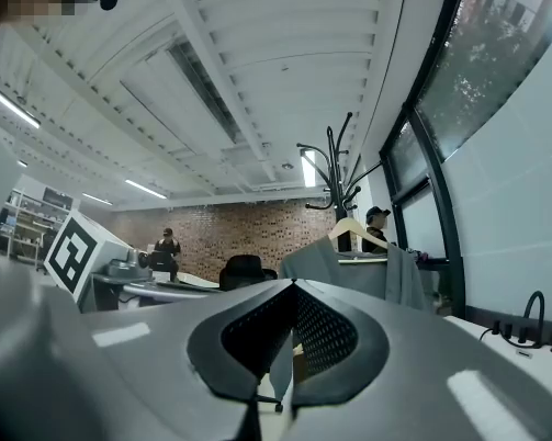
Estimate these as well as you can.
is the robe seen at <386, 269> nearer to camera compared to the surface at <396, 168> yes
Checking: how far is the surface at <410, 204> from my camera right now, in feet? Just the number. 5.1
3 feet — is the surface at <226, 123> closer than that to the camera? no
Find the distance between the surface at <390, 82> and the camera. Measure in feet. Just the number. 3.4
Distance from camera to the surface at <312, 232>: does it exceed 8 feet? yes
